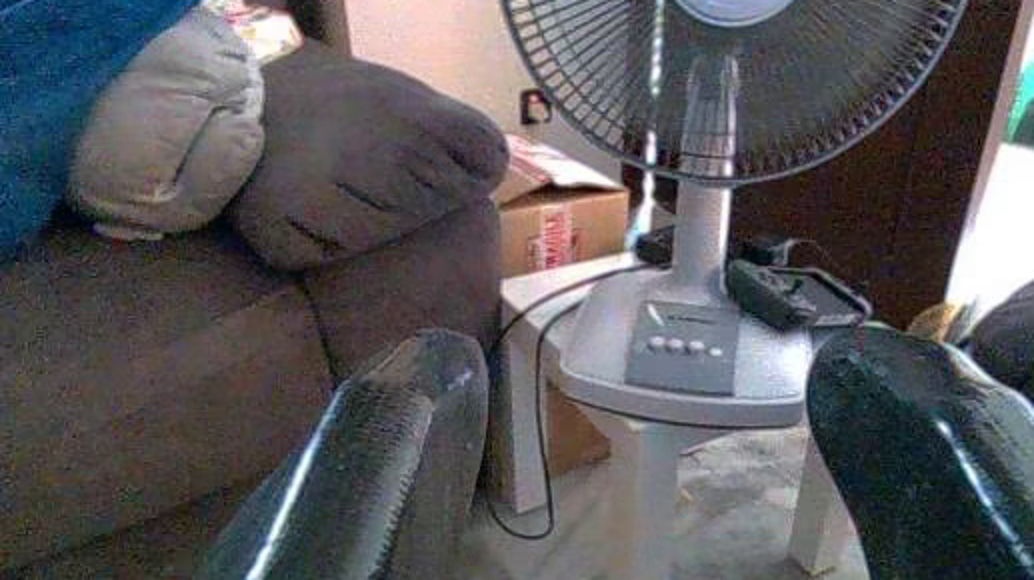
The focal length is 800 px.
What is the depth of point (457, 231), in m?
0.890
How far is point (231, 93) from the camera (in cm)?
81.7
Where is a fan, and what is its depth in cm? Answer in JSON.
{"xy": [727, 1], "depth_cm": 55.0}
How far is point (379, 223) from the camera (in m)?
0.804
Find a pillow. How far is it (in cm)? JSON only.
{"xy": [173, 141], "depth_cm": 78.4}
